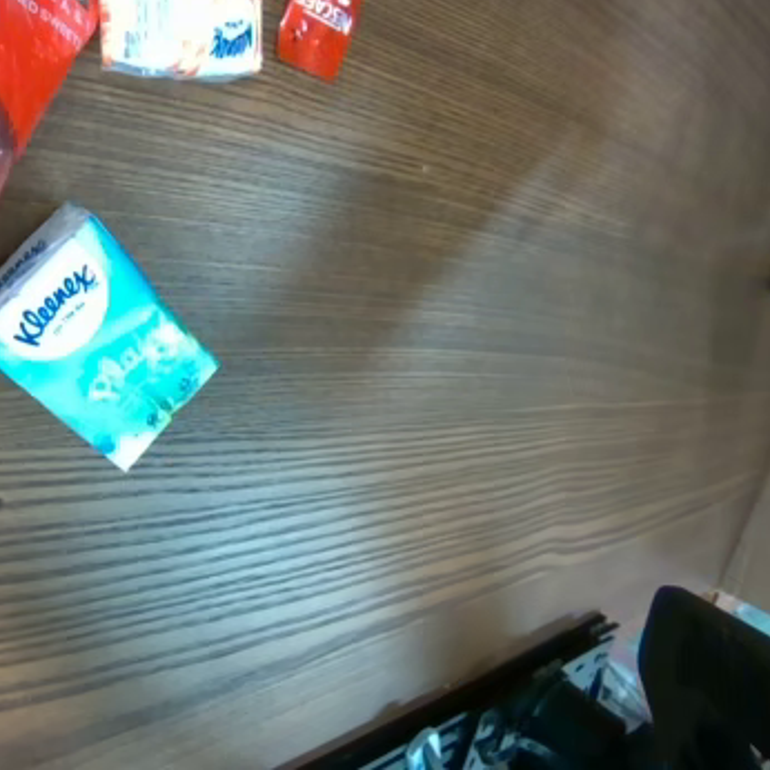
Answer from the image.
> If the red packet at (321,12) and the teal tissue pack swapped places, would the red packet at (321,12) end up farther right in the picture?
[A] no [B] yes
A
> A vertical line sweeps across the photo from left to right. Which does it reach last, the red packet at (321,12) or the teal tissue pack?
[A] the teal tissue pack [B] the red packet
B
